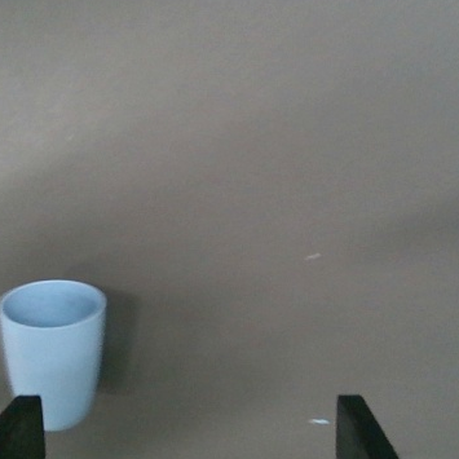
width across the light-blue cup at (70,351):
0.069 metres.
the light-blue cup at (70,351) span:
0.113 metres.
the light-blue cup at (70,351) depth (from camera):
0.353 metres.
